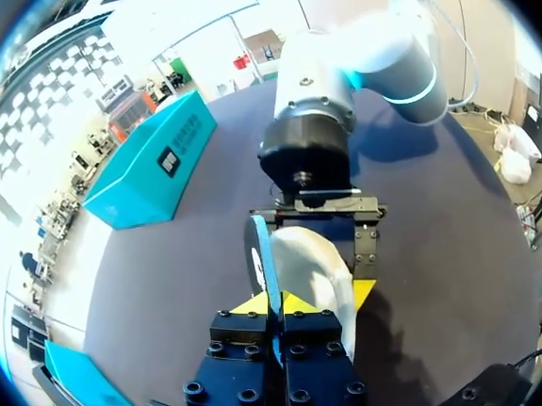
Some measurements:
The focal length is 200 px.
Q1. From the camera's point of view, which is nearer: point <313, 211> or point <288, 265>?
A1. point <288, 265>

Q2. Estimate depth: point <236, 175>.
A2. roughly 38.4 centimeters

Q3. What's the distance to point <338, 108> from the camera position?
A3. roughly 18.4 centimeters

